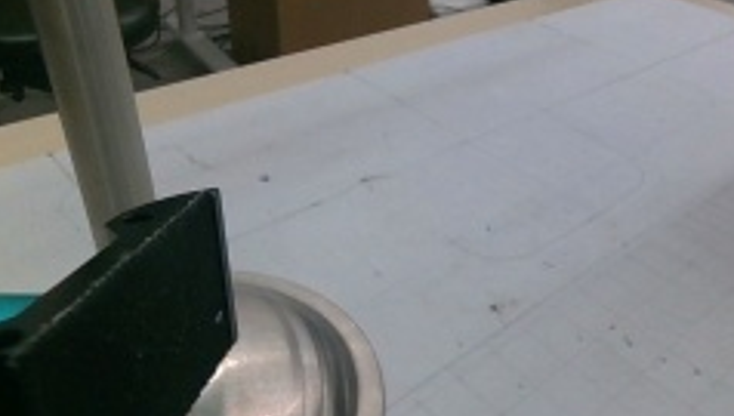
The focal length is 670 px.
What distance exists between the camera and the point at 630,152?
1.340 ft

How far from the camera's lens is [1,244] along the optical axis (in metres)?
0.343

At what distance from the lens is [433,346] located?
28.0 centimetres

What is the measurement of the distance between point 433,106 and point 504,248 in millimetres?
161

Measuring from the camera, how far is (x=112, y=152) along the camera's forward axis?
19.0cm

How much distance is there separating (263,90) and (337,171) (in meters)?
0.118

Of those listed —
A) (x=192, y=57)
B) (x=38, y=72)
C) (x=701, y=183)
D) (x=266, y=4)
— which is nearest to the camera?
(x=701, y=183)

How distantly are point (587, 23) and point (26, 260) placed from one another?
498 mm

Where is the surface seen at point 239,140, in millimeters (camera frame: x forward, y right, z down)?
(422, -75, -41)

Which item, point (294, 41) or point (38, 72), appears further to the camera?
point (294, 41)

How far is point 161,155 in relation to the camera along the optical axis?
16.10 inches

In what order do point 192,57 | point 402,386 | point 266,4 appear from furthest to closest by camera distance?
1. point 192,57
2. point 266,4
3. point 402,386

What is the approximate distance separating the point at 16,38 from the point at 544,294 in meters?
1.005

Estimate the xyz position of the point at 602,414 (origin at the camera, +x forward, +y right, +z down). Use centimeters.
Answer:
(24.7, 9.0, 7.9)

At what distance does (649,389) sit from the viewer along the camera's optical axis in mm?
255

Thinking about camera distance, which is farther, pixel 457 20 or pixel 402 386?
pixel 457 20

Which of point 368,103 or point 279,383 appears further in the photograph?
point 368,103

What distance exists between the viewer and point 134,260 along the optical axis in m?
0.073

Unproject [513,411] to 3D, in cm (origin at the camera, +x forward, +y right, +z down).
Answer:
(25.1, 5.6, 7.7)

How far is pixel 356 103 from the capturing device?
46.4 cm

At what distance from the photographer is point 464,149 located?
0.412m

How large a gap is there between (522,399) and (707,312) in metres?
0.105

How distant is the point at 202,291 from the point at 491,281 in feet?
0.789
